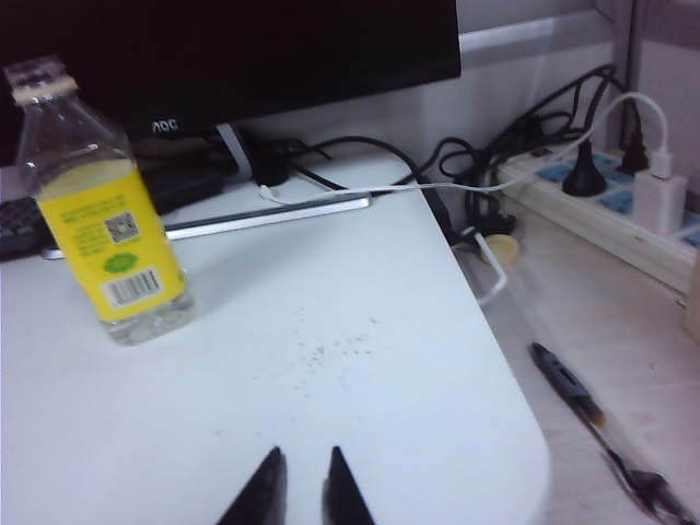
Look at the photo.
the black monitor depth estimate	43.6 centimetres
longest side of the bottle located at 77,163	17.4 centimetres
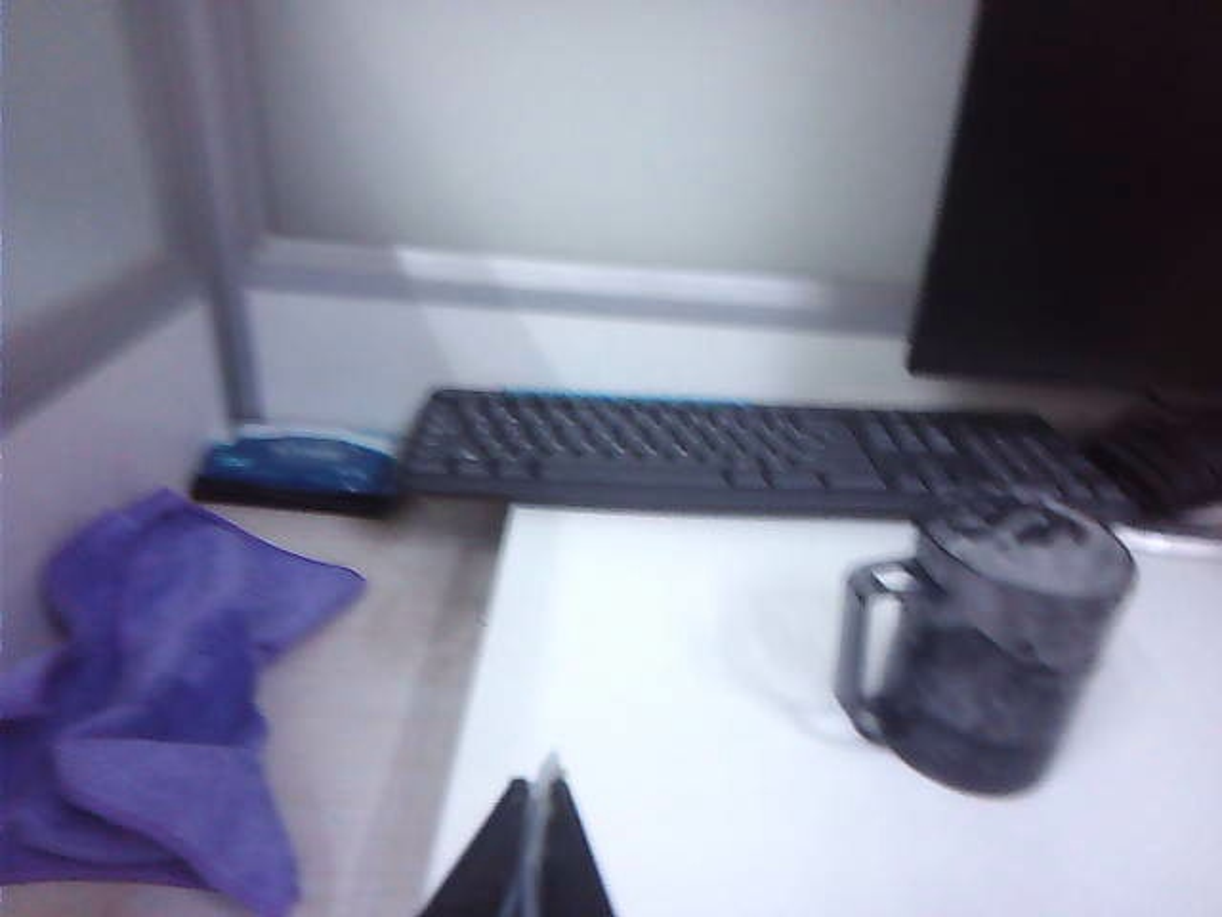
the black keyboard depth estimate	53.9 centimetres
